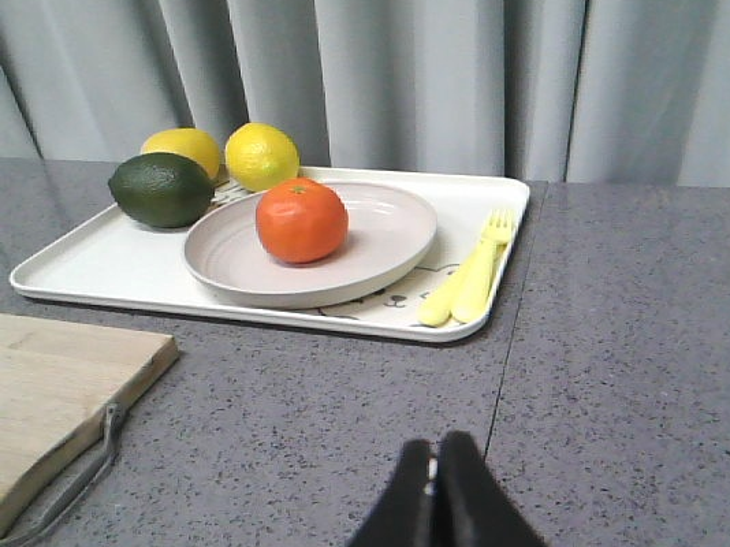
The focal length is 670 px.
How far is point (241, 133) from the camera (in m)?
0.642
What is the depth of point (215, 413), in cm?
39.2
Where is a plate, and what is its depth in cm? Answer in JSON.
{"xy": [393, 223], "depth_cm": 58.6}
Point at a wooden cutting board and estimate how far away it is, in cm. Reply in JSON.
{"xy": [64, 369], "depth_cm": 41.1}
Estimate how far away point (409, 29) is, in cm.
64.4
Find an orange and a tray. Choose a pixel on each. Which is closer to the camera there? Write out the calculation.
Orange: pixel (302, 219), depth ≈ 50.4 cm
Tray: pixel (111, 263), depth ≈ 56.1 cm
Depths: 50.4 < 56.1
Closer: orange
